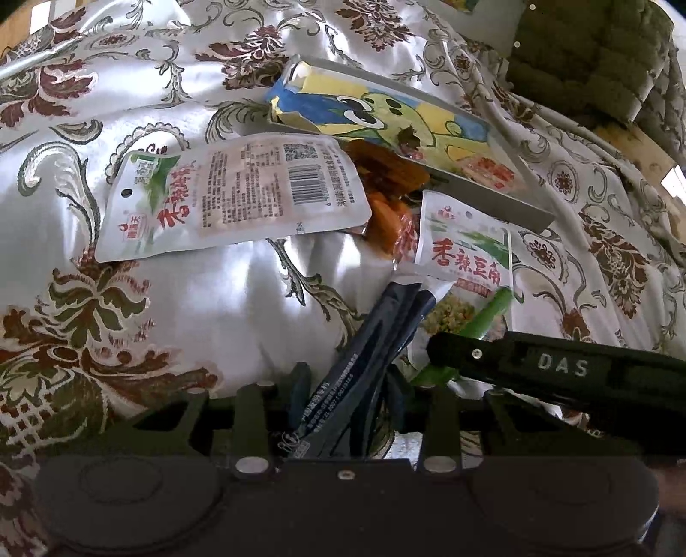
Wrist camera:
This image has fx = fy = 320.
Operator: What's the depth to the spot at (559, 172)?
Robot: 45.8 centimetres
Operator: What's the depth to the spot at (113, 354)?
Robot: 12.0 centimetres
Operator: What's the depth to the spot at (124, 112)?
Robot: 16.9 centimetres
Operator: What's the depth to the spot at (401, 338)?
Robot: 15.5 centimetres
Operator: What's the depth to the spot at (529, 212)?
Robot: 33.0 centimetres
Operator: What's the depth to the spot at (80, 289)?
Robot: 12.7 centimetres
